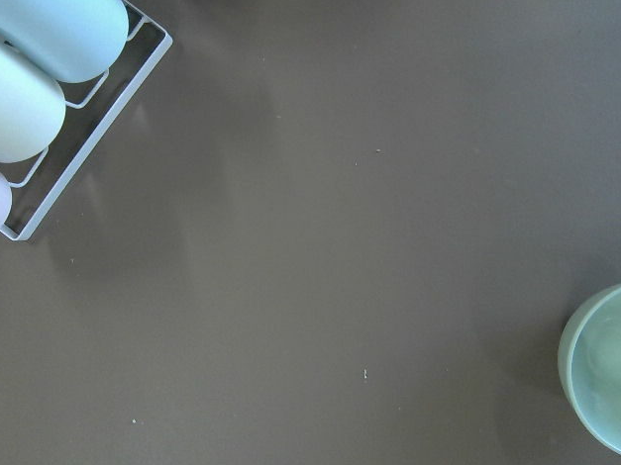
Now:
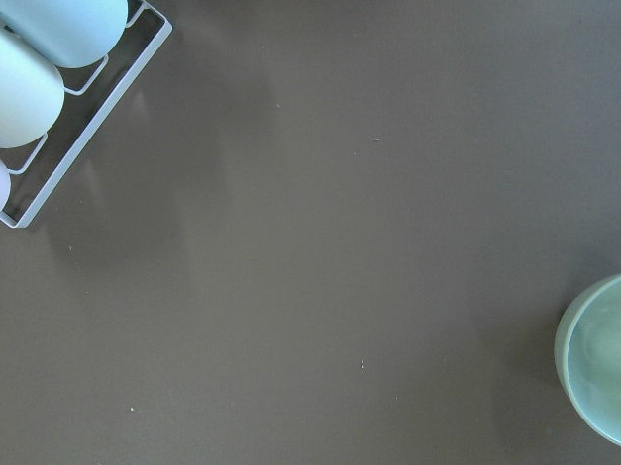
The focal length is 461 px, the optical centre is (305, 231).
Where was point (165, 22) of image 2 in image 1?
[166, 35]
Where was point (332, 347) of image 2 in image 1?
[334, 358]
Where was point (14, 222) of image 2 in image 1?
[15, 234]
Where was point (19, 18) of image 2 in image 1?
[19, 34]
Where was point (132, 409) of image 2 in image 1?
[134, 421]
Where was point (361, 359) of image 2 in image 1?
[363, 370]
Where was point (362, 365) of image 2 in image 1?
[365, 376]
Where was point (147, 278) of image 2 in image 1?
[148, 290]
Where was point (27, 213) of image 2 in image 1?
[28, 226]
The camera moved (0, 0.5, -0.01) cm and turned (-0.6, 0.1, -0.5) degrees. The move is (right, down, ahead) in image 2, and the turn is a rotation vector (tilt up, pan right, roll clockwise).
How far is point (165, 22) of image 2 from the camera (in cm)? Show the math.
Same point in image 1: (166, 35)
Lens distortion: small
Without the rotation = (166, 35) rotated by (0.6, -0.1, 0.5) degrees = (166, 28)
Parallax in y = 28 - 22 = 6 px, too small to triangulate
Depth by eye ≈ 39.5 cm
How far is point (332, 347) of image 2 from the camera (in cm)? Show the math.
Same point in image 1: (334, 358)
Lens distortion: small
Without the rotation = (334, 358) rotated by (0.6, -0.1, 0.5) degrees = (332, 353)
Parallax in y = 353 - 347 = 6 px, too small to triangulate
Depth by eye ≈ 39.5 cm
